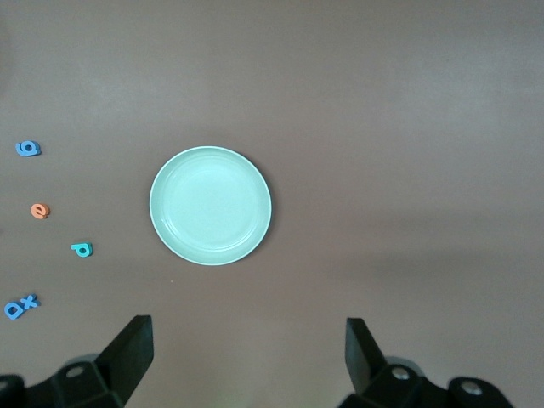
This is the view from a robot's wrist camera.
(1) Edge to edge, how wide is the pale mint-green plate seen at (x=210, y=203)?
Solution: About 19.9 cm
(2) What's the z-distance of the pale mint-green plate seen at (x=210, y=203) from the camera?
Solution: About 55.5 cm
